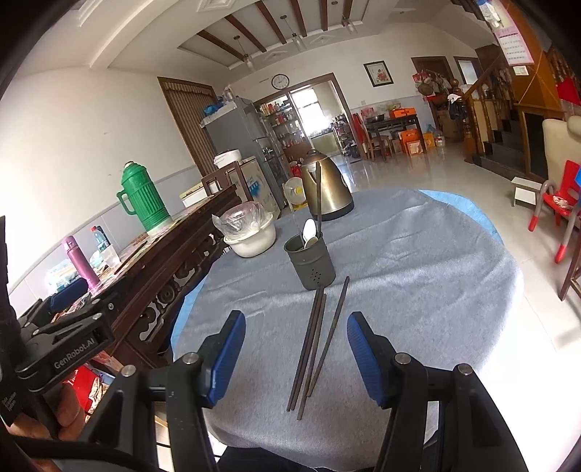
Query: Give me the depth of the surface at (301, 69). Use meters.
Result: 3.408 meters.
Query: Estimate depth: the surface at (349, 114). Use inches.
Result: The depth is 152.4 inches.
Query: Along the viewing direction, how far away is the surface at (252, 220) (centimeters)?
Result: Estimated at 67.5 centimeters.
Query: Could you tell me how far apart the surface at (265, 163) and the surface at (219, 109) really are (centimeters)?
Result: That's roughly 109.4 centimeters.
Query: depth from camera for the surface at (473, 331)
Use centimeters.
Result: The depth is 22.8 centimeters.
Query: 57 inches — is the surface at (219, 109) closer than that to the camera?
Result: nope
